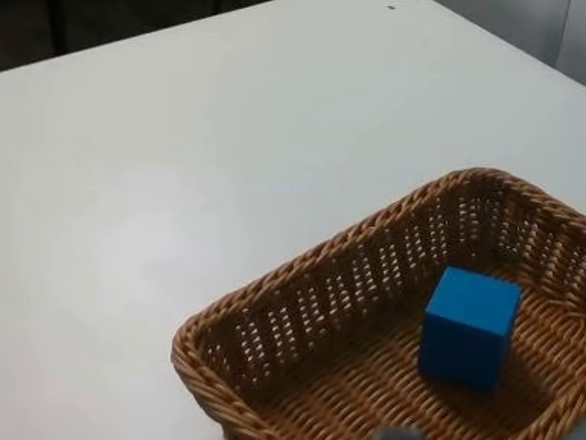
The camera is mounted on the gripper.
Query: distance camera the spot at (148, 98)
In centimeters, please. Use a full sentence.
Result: The spot at (148, 98) sits 86.7 cm from the camera.
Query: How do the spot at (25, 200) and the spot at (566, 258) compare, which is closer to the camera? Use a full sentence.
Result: Looking at the spot at (25, 200) and the spot at (566, 258), what sits nearer the lens is the spot at (566, 258).
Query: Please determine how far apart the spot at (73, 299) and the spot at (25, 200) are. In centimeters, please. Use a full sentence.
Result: The actual distance between the spot at (73, 299) and the spot at (25, 200) is close to 12.5 cm.
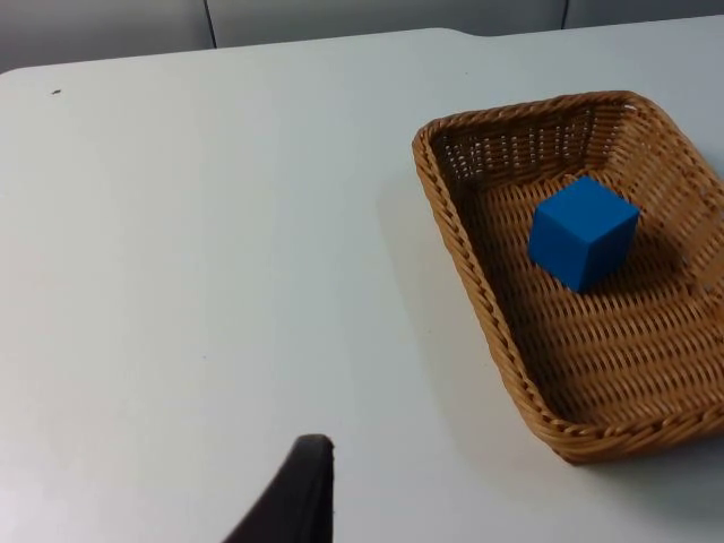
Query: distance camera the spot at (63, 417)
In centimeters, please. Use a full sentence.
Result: The spot at (63, 417) sits 46.3 cm from the camera.
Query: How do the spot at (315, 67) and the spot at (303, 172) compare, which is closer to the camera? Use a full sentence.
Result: Looking at the spot at (315, 67) and the spot at (303, 172), what sits nearer the lens is the spot at (303, 172).
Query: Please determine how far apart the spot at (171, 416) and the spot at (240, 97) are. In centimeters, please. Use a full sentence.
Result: The actual distance between the spot at (171, 416) and the spot at (240, 97) is close to 36.7 cm.
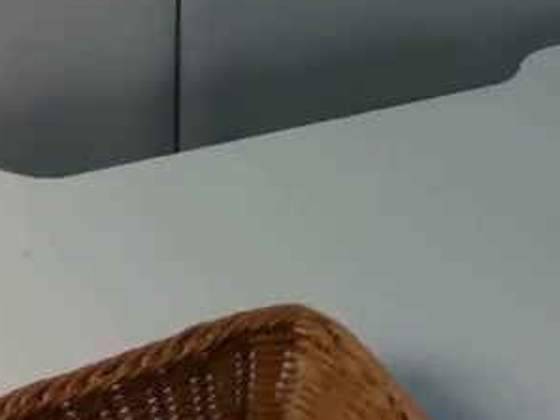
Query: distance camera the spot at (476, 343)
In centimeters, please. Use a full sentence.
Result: The spot at (476, 343) sits 64.3 cm from the camera.
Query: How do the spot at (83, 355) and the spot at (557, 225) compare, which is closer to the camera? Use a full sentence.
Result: Looking at the spot at (83, 355) and the spot at (557, 225), what sits nearer the lens is the spot at (83, 355).
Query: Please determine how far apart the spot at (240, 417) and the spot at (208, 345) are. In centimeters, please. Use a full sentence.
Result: The actual distance between the spot at (240, 417) and the spot at (208, 345) is close to 4.9 cm.
